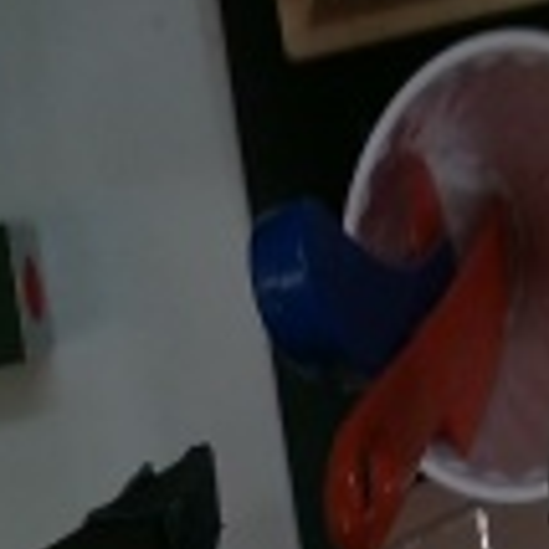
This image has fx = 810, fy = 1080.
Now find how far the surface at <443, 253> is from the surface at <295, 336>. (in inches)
5.4
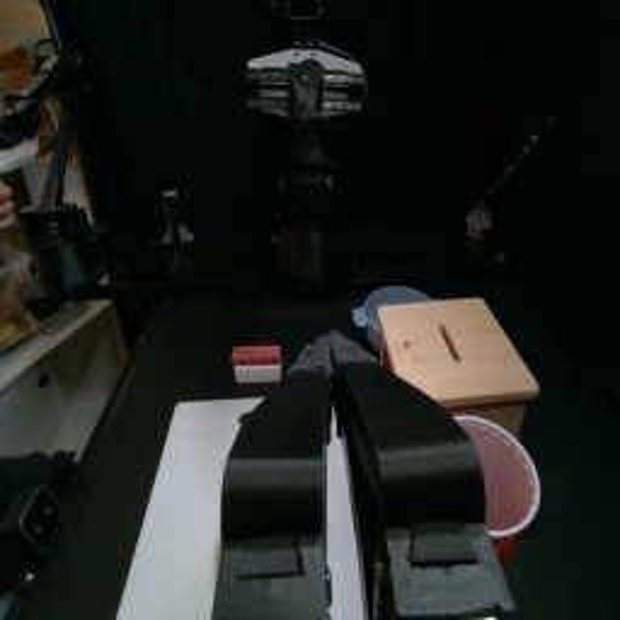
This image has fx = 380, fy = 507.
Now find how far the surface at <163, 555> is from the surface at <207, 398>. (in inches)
7.7
